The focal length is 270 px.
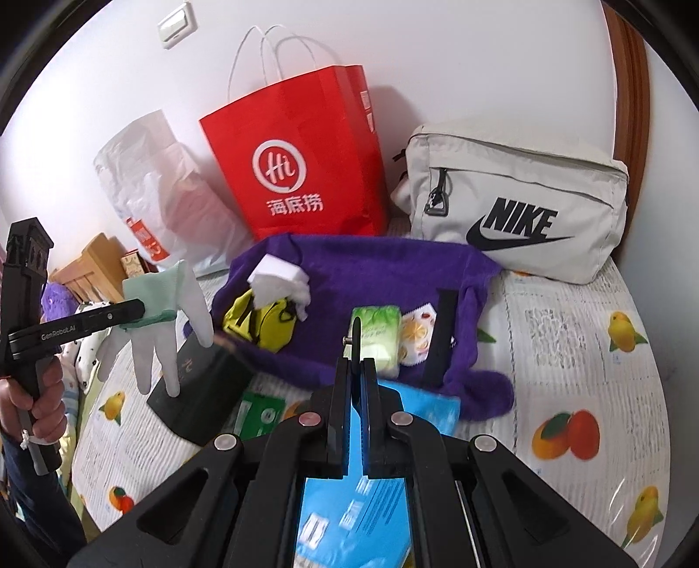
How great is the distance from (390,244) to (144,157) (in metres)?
0.405

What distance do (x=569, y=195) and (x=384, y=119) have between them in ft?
0.997

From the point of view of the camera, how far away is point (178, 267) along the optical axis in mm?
217

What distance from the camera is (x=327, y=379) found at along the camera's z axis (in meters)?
0.243

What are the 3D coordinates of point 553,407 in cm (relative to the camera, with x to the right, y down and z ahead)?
(19.4, 10.8, 19.4)

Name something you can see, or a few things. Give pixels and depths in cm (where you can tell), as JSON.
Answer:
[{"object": "purple cloth", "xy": [371, 271], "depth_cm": 37.3}, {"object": "dark box", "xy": [201, 393], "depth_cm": 22.6}, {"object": "white sponge", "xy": [280, 273]}, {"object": "green tissue pack", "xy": [376, 337], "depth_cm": 26.1}, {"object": "yellow pouch", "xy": [258, 319], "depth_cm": 32.6}, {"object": "blue wipes pack", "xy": [350, 503], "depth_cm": 14.1}]

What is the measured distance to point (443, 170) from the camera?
0.995ft

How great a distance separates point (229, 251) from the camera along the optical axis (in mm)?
444

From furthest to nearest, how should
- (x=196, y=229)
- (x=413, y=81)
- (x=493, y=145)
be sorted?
(x=196, y=229) → (x=413, y=81) → (x=493, y=145)

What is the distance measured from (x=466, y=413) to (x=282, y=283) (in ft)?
0.813

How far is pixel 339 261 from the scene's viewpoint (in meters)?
0.399

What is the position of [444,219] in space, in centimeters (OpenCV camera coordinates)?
(11.5, -9.9, 32.1)

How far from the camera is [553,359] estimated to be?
0.228 metres

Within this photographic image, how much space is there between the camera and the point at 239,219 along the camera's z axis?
0.455 m

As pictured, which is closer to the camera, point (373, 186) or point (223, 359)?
point (223, 359)

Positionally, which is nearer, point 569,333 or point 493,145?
point 569,333

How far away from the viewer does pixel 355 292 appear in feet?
1.150

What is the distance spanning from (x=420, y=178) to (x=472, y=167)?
7.7 cm
